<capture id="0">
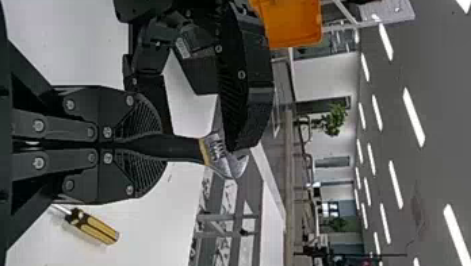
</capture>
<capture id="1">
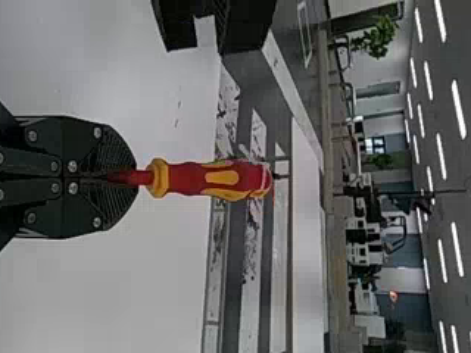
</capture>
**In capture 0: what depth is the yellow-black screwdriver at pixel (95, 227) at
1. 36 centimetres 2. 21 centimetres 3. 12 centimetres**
1

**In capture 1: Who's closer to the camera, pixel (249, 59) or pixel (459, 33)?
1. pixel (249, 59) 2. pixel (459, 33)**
1

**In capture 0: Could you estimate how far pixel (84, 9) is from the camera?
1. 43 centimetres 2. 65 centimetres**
1

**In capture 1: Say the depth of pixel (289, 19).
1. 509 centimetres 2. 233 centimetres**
1

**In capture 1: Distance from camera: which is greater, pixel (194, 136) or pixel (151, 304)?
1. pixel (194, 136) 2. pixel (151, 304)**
1

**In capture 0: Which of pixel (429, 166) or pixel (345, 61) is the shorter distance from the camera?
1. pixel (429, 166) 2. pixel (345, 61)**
1

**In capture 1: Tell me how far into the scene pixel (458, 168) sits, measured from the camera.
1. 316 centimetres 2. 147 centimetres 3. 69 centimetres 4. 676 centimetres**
4

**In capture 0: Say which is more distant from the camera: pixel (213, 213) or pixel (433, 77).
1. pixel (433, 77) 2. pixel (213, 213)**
1

